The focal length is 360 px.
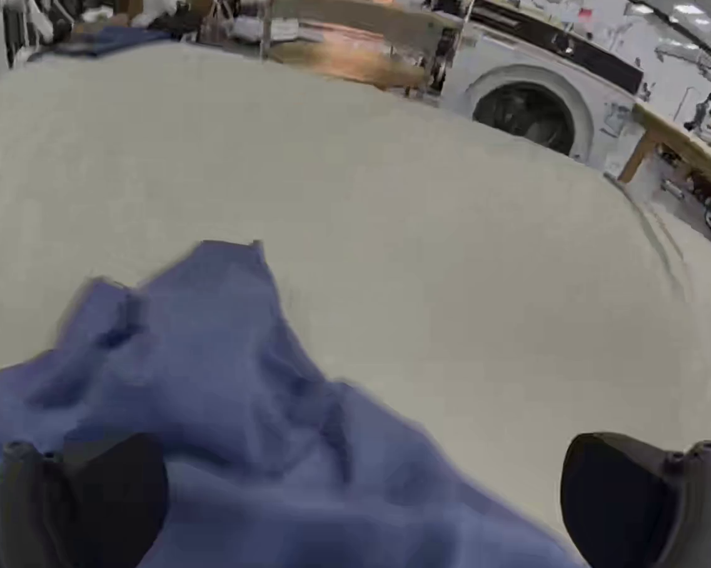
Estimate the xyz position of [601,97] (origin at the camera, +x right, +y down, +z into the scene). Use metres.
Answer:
(0.747, -0.555, 0.803)

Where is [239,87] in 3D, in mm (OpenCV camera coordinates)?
(-211, -349, 549)

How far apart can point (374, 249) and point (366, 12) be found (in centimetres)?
112.2

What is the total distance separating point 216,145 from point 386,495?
1.311 feet

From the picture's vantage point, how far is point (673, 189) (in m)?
2.921

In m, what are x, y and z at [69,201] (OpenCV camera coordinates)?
(-0.283, -0.076, 0.271)

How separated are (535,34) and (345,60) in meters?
0.888

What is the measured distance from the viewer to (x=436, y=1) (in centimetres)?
181.6

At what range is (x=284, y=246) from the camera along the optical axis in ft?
0.940

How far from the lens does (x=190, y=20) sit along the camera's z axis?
2.543m

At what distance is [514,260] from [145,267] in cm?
33.5

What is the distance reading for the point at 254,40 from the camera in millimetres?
2931

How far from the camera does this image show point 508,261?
33.1cm

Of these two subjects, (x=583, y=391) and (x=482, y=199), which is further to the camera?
(x=482, y=199)

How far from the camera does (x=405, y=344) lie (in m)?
0.242

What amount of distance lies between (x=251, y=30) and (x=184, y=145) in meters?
3.513

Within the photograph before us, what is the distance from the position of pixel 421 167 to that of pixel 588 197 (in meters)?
0.315

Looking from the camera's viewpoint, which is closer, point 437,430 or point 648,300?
point 437,430

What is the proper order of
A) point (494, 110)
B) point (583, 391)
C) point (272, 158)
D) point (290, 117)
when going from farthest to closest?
point (494, 110) > point (290, 117) > point (272, 158) > point (583, 391)

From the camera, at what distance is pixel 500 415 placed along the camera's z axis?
8.45 inches

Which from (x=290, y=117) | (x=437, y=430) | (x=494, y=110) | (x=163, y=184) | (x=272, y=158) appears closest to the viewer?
(x=437, y=430)

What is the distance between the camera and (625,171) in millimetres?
947

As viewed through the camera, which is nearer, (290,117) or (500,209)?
(500,209)
